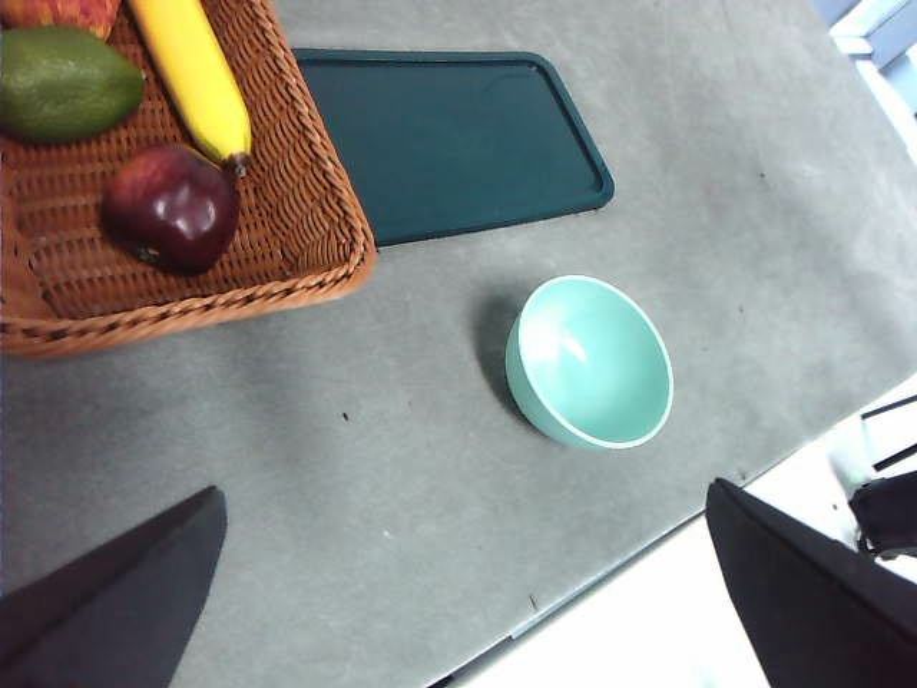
Question: Could you tell me the side and height adjustment to line the gripper up with the plum located at [172, 207], in cm? No need to be exact.
Answer: left 15 cm, up 2 cm

Question: move needed by the fingertips to reach the wicker basket located at [308, 215], gripper frame
(Unit: cm) No need to be exact.
Answer: left 10 cm, up 1 cm, forward 28 cm

Question: Determine whether the banana located at [192, 73] is within 20 cm of the end-effector fingertips. (yes/no)
Answer: no

Question: how far forward must the claw go to be level with the plum located at [172, 207]
(Unit: cm) No need to be exact.
Answer: 22 cm

